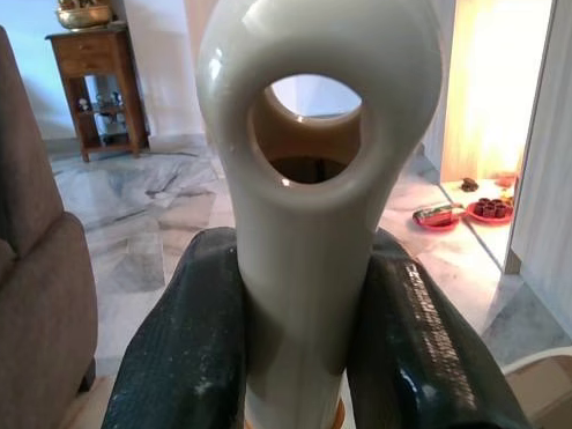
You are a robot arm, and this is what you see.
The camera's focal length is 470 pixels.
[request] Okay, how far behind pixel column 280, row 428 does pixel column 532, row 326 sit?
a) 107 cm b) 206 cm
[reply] a)
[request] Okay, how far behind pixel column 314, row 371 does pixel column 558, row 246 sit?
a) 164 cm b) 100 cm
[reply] b)
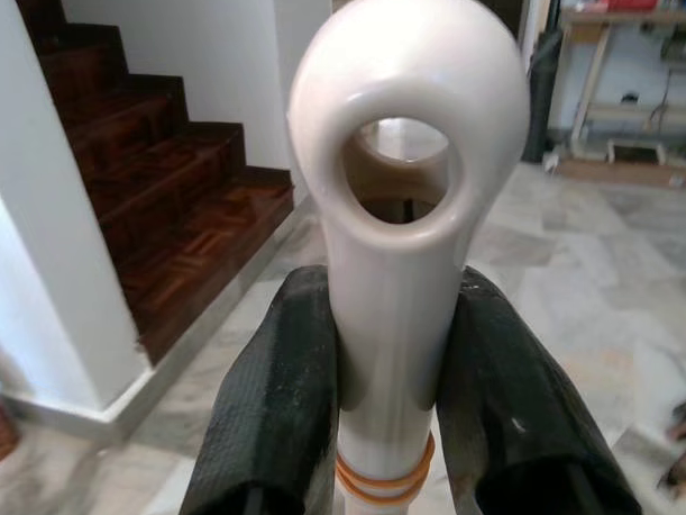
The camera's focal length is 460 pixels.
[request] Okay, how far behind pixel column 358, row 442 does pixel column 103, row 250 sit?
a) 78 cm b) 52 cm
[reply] a)
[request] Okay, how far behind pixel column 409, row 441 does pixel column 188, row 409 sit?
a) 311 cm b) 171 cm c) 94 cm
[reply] c)
